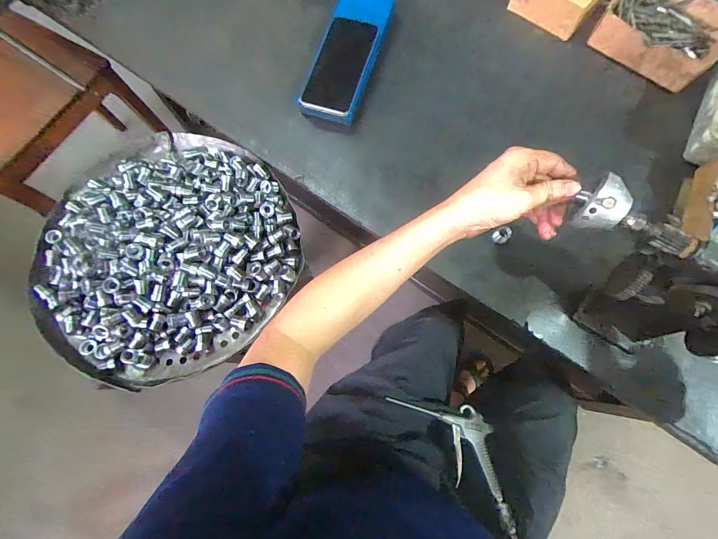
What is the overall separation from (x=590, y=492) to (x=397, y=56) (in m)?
1.186

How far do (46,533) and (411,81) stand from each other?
1.333 metres

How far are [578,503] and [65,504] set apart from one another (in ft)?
4.419

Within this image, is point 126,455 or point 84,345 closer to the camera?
point 84,345

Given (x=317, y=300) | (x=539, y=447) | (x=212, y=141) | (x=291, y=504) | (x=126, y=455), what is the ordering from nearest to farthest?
(x=317, y=300)
(x=291, y=504)
(x=539, y=447)
(x=212, y=141)
(x=126, y=455)

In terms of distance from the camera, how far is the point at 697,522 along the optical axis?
823mm

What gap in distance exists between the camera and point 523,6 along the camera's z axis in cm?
57.3

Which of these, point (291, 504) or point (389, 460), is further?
point (389, 460)

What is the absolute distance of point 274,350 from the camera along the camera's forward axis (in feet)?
0.985

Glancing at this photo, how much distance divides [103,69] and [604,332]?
112.2 centimetres

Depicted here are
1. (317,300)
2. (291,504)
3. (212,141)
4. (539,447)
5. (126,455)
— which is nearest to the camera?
(317,300)

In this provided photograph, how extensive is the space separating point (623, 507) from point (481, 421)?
740 mm

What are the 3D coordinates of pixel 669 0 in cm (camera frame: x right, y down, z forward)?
(48.5, -42.0, 52.9)

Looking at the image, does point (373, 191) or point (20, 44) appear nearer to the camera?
point (373, 191)

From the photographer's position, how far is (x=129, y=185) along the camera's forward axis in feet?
1.709

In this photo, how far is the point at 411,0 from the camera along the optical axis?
605mm

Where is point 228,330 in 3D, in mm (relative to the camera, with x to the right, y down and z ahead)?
(-189, 87, 489)

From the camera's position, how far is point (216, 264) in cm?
48.1

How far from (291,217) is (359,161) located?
13.3cm

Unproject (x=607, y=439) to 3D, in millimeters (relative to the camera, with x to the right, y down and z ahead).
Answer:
(689, 471, 938)

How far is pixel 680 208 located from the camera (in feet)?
1.569

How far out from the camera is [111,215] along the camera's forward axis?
473 mm

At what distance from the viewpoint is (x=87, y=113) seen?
103.2 centimetres
